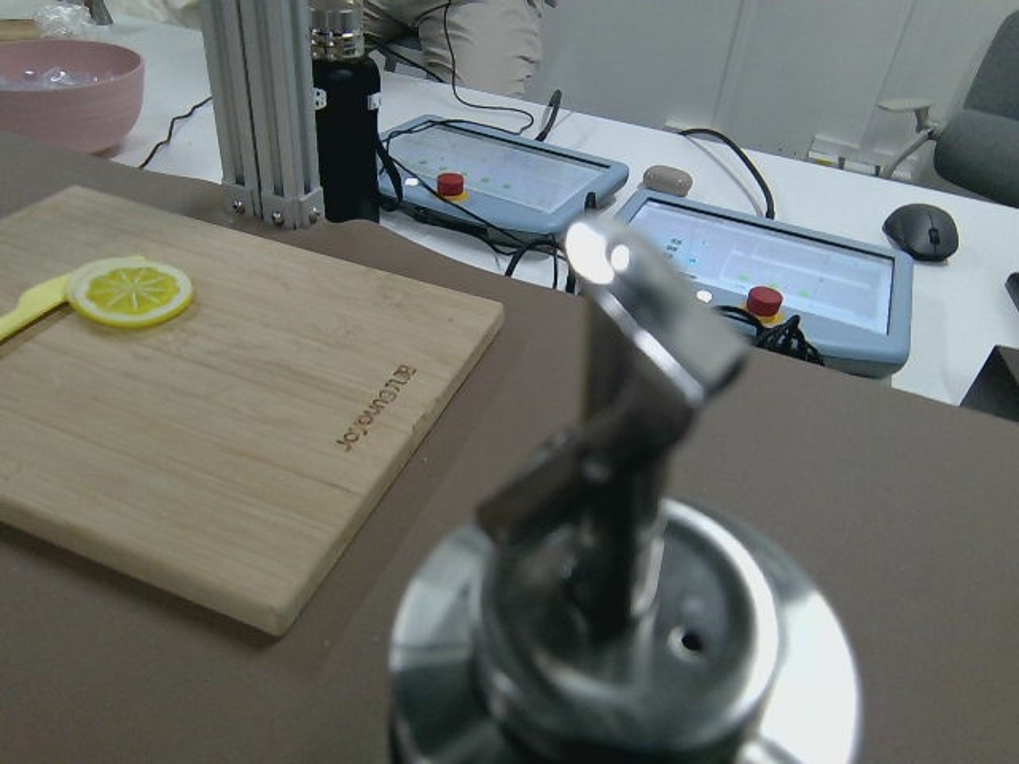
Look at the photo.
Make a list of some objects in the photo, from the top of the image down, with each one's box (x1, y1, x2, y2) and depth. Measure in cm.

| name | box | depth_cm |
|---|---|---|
| black bottle | [310, 0, 381, 221] | 58.8 |
| pink bowl | [0, 38, 143, 153] | 79.3 |
| wooden cutting board | [0, 188, 502, 635] | 32.9 |
| black computer mouse | [882, 204, 958, 261] | 82.9 |
| yellow lemon slice utensil | [0, 256, 194, 342] | 40.6 |

